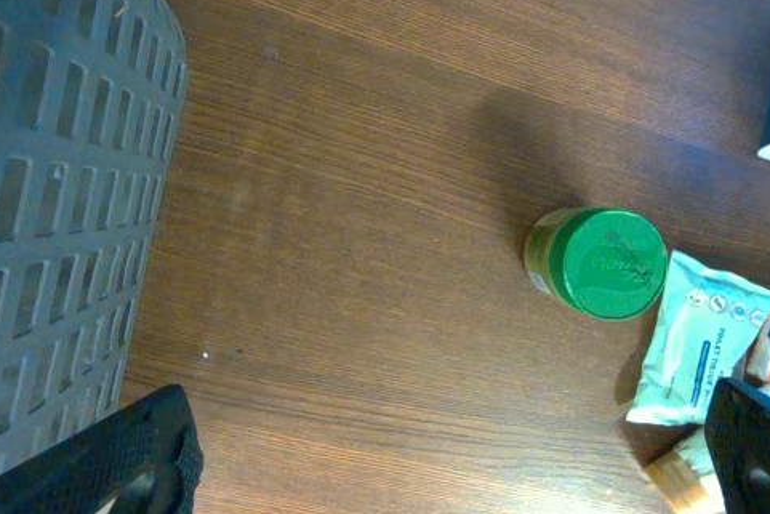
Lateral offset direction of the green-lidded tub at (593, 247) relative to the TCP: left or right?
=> right
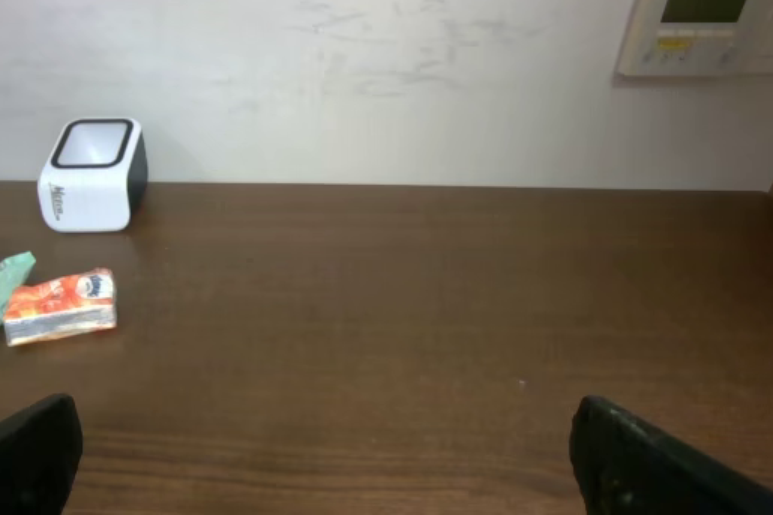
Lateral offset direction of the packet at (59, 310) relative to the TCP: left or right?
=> left
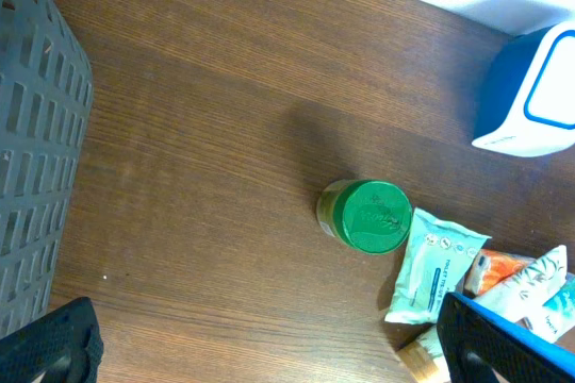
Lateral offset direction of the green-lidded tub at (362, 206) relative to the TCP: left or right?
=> right
